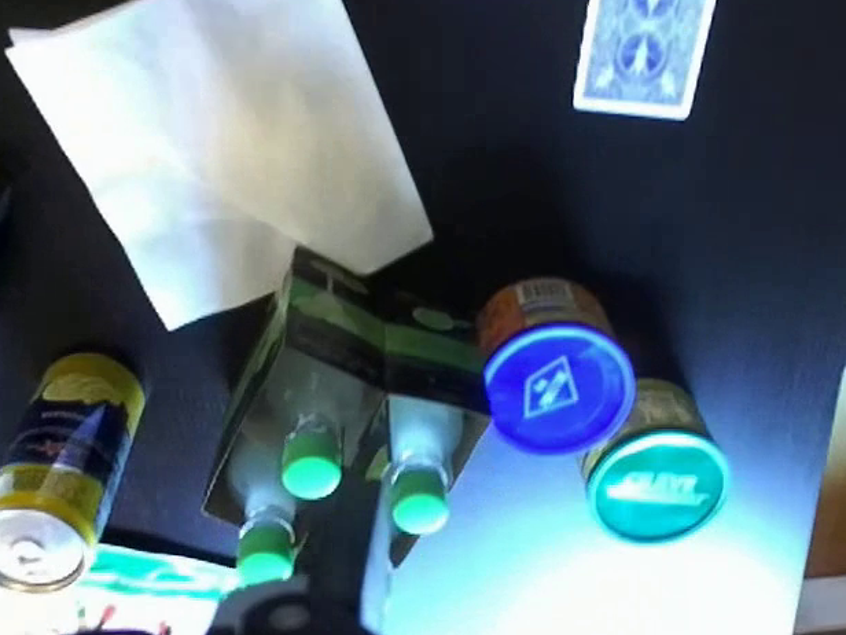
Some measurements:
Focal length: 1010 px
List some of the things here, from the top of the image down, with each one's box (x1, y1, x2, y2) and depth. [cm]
blue lid jar: [479, 279, 636, 455], 54.4 cm
green lid jar: [581, 379, 729, 543], 59.1 cm
green cap bottle: [282, 421, 342, 500], 43.3 cm
green cap bottle: [390, 465, 449, 536], 45.2 cm
green cap bottle: [236, 520, 294, 587], 45.8 cm

